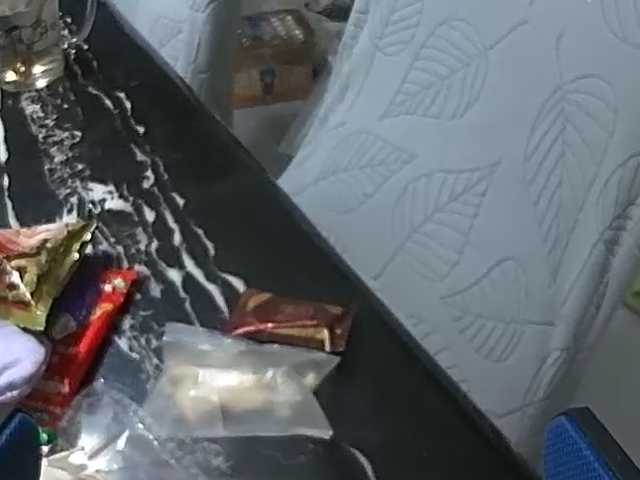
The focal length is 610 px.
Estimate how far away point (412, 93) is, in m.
0.590
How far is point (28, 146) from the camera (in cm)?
47.1
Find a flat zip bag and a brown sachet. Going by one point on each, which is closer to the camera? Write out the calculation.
Flat zip bag: at (242, 382), depth ≈ 27.5 cm
Brown sachet: at (291, 319), depth ≈ 31.7 cm
Depths: 27.5 < 31.7
Closer: flat zip bag
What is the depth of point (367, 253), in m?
0.631
